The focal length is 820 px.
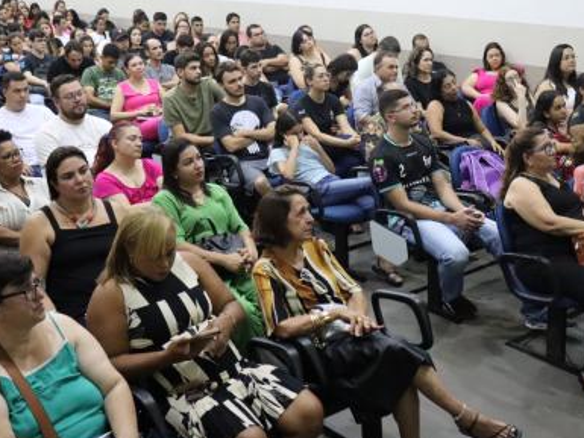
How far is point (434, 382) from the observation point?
2791 mm

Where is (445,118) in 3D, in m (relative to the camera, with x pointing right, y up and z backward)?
(1.08, 0.71, -5.70)

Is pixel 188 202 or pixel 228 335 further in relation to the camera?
pixel 188 202

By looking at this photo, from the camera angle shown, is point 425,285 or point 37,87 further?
point 37,87

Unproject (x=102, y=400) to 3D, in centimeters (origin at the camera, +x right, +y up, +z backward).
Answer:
(-53, -51, -231)

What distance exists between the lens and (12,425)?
6.93 ft

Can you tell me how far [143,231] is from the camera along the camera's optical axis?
253 cm

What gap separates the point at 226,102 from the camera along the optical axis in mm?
5523

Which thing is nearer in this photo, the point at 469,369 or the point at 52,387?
the point at 52,387

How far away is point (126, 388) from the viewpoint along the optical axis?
2339 mm

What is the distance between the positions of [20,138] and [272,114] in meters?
1.66

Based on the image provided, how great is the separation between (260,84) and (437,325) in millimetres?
2829

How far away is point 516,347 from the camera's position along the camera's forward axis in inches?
154

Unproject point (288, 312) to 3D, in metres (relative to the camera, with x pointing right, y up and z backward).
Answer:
(-0.01, -0.33, -2.90)

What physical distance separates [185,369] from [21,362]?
0.57m

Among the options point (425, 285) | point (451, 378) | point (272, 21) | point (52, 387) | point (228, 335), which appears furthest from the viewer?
point (272, 21)

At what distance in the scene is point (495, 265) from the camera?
5.02 metres

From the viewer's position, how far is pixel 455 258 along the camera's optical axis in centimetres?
407

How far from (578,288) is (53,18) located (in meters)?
11.0

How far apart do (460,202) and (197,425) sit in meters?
2.43

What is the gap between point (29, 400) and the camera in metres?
2.14

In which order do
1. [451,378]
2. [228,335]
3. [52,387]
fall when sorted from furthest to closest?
[451,378]
[228,335]
[52,387]

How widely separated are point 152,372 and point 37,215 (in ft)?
3.08
